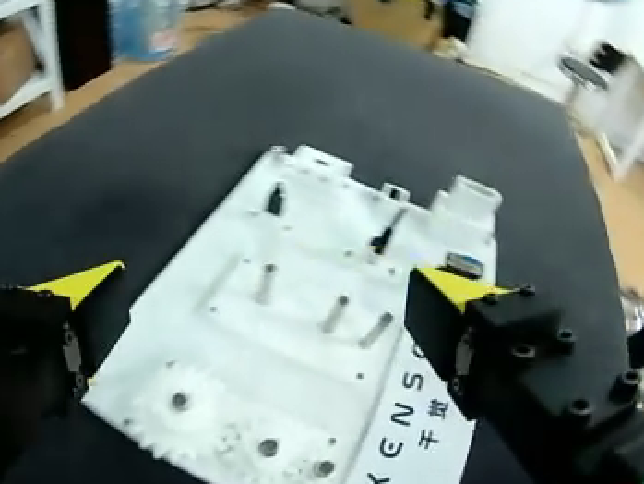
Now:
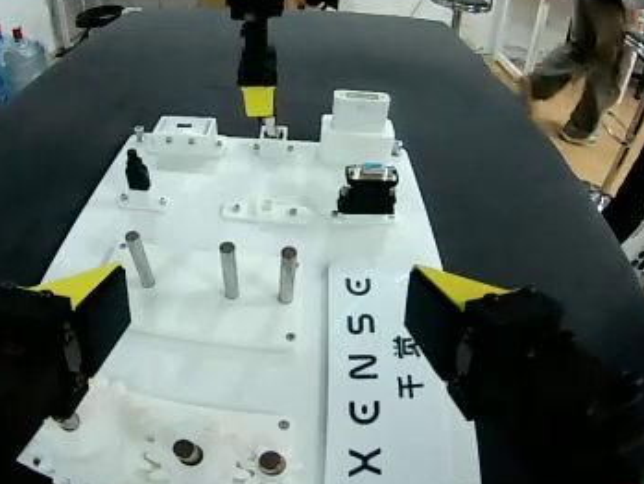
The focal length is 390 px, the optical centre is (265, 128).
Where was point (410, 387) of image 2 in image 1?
[428, 440]
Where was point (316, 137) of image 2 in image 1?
[427, 205]
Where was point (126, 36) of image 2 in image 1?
[278, 40]
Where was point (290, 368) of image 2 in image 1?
[351, 400]
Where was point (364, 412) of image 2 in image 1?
[390, 448]
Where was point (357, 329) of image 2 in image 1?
[408, 384]
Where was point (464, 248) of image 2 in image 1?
hidden
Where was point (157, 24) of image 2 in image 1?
[310, 37]
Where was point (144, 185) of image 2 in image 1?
[277, 211]
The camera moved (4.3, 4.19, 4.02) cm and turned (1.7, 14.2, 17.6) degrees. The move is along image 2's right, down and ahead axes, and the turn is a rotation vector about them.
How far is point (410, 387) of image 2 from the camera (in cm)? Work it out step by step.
Match in image 1: (428, 440)
Lens distortion: too large to triangulate
Estimated depth ≈ 15.1 cm
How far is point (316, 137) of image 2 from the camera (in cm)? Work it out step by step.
Match in image 1: (427, 205)
Lens distortion: too large to triangulate
Estimated depth ≈ 36.5 cm
